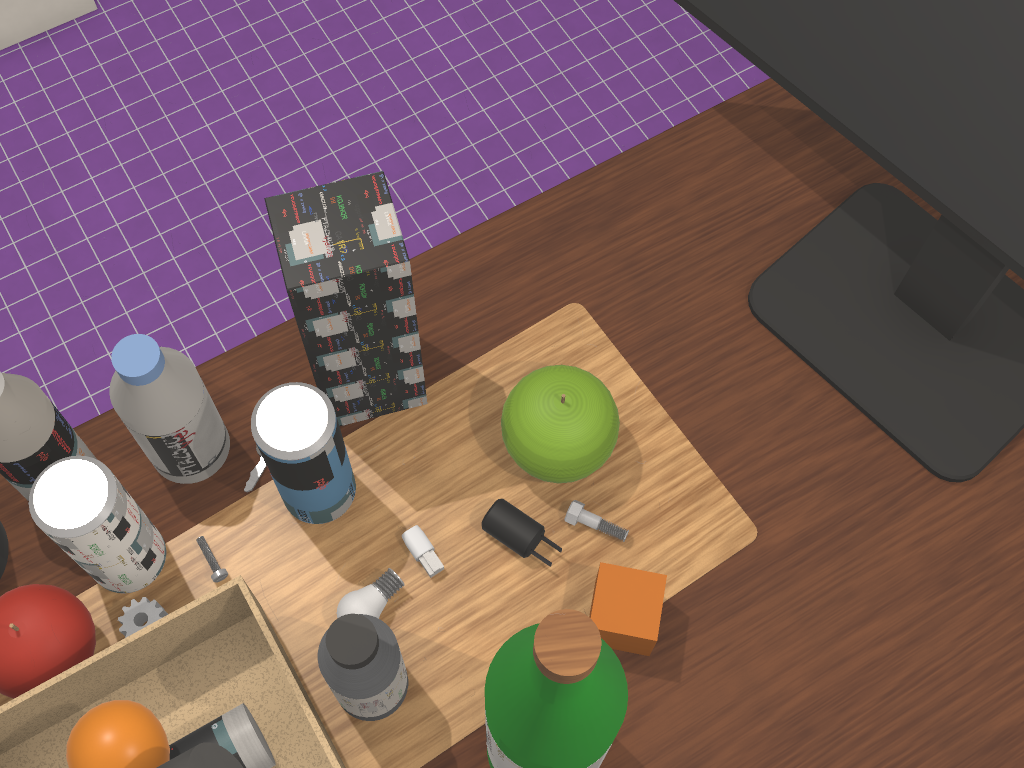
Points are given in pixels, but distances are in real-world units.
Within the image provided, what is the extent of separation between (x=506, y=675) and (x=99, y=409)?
142.7 cm

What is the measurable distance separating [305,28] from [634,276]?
144.0 cm

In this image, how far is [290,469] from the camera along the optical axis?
0.786 m

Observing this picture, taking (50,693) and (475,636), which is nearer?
(50,693)

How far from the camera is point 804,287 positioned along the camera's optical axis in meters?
0.965

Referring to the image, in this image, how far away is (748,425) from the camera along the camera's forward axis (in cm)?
92.7

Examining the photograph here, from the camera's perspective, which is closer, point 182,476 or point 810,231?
point 182,476

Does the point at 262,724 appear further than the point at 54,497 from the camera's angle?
Yes

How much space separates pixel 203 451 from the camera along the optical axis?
0.868 metres

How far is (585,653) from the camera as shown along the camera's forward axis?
551mm

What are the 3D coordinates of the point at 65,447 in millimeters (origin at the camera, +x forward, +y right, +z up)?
(832, -298, -42)

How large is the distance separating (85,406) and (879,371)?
135.1 cm

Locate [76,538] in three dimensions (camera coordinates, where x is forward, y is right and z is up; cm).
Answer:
(75.1, -26.3, -9.3)

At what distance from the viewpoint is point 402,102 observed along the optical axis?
2.160m

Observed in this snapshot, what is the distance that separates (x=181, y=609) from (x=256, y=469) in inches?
5.69

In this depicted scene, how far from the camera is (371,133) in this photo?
2.132 metres

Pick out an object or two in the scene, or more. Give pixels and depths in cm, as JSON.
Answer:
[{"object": "box", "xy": [351, 294], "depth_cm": 75.4}, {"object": "can", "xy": [304, 451], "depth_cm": 77.0}]

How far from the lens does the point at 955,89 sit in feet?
2.492
